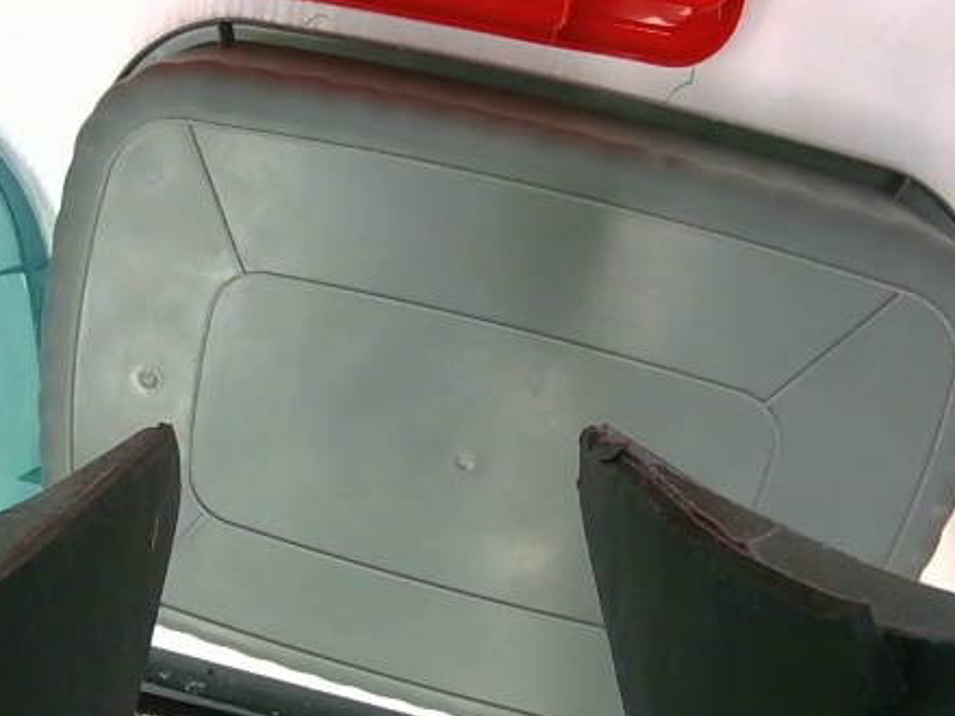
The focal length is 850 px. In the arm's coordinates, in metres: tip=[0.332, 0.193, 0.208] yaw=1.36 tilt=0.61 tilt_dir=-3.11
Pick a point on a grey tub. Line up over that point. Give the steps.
Grey tub: pixel (519, 369)
Where the gripper would land: (447, 280)
Error right in the picture ≈ 0.025 m
Error up in the picture ≈ -0.030 m
Picture right, in the arm's axes = (cos(yaw), sin(yaw)) = (cos(1.36), sin(1.36)) = (0.209, 0.978)
Picture up, in the arm's axes = (-sin(yaw), cos(yaw)) = (-0.978, 0.209)
Move = error right × picture right + error up × picture up = 0.025 × (0.209, 0.978) + (-0.030) × (-0.978, 0.209) = (0.035, 0.018) m
Goal = tip + move = (0.332, 0.193) + (0.035, 0.018) = (0.367, 0.211) m
Length of the move = √(0.035² + 0.018²) = 0.039 m
Already lined up (within 0.02 m)? 0.039 ≥ 0.02, so no
